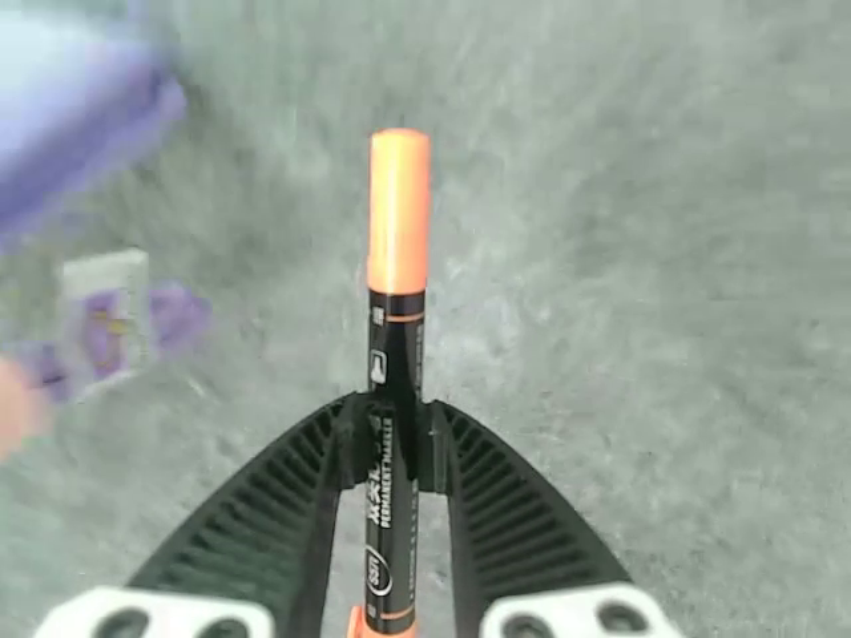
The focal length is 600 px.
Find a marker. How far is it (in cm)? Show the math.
Position in the image: (398, 265)
Endpoints: (369, 382), (420, 384)
Span in the image = sqrt((420 - 369)^2 + (384 - 382)^2) = 51 px
Actual span: about 1.1 cm
Distance from the camera = focal length * actual span / span in the image = 600 * 1.1 / 51 = 12.9 cm
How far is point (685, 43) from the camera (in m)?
0.20
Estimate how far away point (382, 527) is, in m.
0.13
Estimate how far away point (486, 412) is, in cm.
23.7
